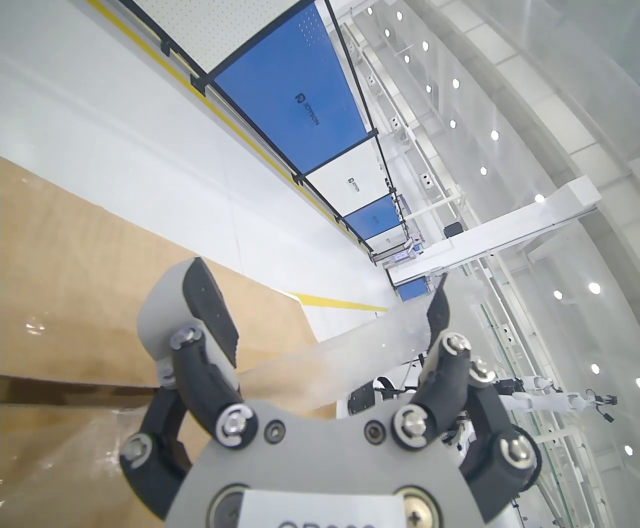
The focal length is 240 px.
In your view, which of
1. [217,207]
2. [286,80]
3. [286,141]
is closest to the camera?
[217,207]

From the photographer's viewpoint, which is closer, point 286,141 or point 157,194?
point 157,194

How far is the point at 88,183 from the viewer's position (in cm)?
80.8

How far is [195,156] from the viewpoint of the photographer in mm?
1442

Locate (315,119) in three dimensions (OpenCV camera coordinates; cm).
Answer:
(-10.7, -145.6, 236.5)

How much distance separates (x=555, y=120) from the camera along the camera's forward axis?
19.380 ft

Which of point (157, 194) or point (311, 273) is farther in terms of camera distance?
point (311, 273)

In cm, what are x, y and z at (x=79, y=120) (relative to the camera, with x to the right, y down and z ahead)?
(-97.1, -56.3, 85.6)

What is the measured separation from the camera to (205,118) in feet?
5.627

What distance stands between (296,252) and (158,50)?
1764mm

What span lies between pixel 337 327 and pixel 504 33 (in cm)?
1017.1

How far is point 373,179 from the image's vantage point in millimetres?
3546

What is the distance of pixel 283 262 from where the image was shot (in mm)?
1961

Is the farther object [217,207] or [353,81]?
[353,81]

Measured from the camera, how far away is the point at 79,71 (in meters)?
0.921

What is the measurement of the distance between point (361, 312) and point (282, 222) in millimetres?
1964

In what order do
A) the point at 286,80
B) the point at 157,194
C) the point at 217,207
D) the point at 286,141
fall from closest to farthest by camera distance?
the point at 157,194 < the point at 217,207 < the point at 286,80 < the point at 286,141

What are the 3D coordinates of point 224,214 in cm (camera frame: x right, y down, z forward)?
(-63.6, -31.0, 148.4)

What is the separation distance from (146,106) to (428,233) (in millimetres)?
7886

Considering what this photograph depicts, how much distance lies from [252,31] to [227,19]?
177mm

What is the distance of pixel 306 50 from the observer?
1782mm

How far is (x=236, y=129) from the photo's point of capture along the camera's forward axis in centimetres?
209.4

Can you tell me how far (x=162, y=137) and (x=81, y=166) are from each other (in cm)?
55.1
